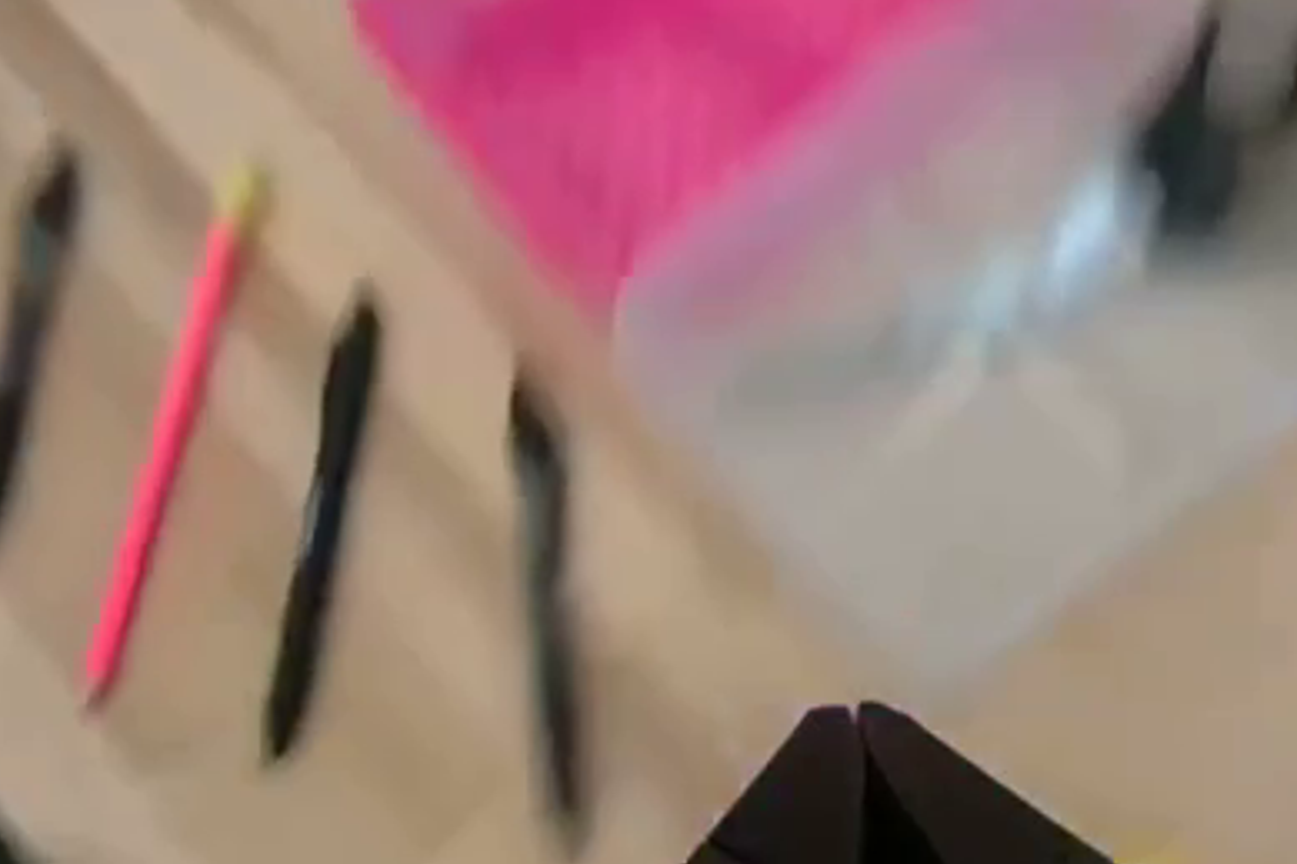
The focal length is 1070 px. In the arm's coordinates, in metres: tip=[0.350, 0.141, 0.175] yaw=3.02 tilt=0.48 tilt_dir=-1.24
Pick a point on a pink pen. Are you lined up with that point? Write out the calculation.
Pink pen: at (248, 188)
Spot straight below the gripper: (938, 677)
Error right in the picture ≈ -0.218 m
Error up in the picture ≈ 0.153 m
Picture right, in the arm's axes = (cos(yaw), sin(yaw)) = (cos(3.02), sin(3.02)) = (-0.993, 0.121)
Picture up, in the arm's axes = (-sin(yaw), cos(yaw)) = (-0.121, -0.993)
Move = error right × picture right + error up × picture up = -0.218 × (-0.993, 0.121) + 0.153 × (-0.121, -0.993) = (0.198, -0.178) m
Target = tip + move = (0.350, 0.141) + (0.198, -0.178) = (0.548, -0.037) m
Distance to move = √(0.198² + (-0.178)²) = 0.266 m
Lined up (within 0.02 m)? 0.266 ≥ 0.02, so no
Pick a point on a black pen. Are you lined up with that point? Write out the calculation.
Black pen: at (351, 375)
Spot straight below the gripper: (938, 677)
Error right in the picture ≈ -0.175 m
Error up in the picture ≈ 0.088 m
Picture right, in the arm's axes = (cos(yaw), sin(yaw)) = (cos(3.02), sin(3.02)) = (-0.993, 0.121)
Picture up, in the arm's axes = (-sin(yaw), cos(yaw)) = (-0.121, -0.993)
Move = error right × picture right + error up × picture up = -0.175 × (-0.993, 0.121) + 0.088 × (-0.121, -0.993) = (0.163, -0.109) m
Target = tip + move = (0.350, 0.141) + (0.163, -0.109) = (0.513, 0.032) m
Distance to move = √(0.163² + (-0.109)²) = 0.196 m
Lined up (within 0.02 m)? 0.196 ≥ 0.02, so no
